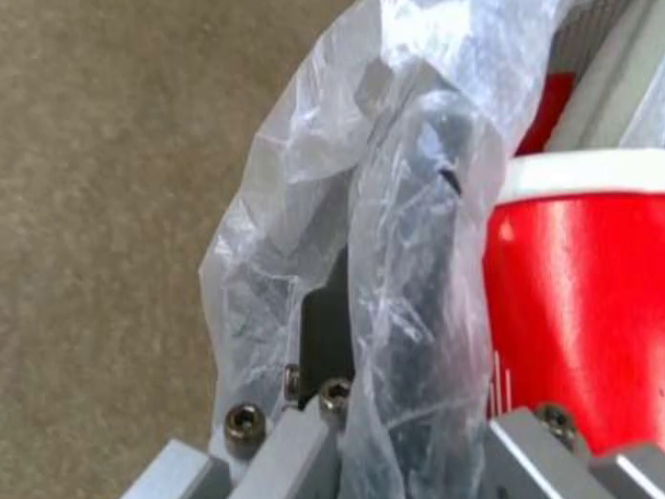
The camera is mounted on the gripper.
Give the depth of the point at column 169, row 6 relative to the camera.
Answer:
about 43.9 cm
What's the depth of the point at column 171, row 355 in this frame?
Answer:
about 33.8 cm
Camera distance of the point at column 169, row 90?
Answer:
about 40.7 cm
I want to know how far the point at column 158, row 19 is from the camera.
Answer:
about 42.9 cm
Compute the norm of the vector from the point at column 169, row 6 to the point at column 91, row 277.
Answer:
about 21.4 cm
What's the z-distance of the point at column 115, row 197 from the camera?
Answer:
about 35.7 cm
Camera-to-point at column 91, row 277 range?
Answer:
about 33.1 cm
Quick one: depth of the point at column 181, row 329?
Answer:
about 34.7 cm
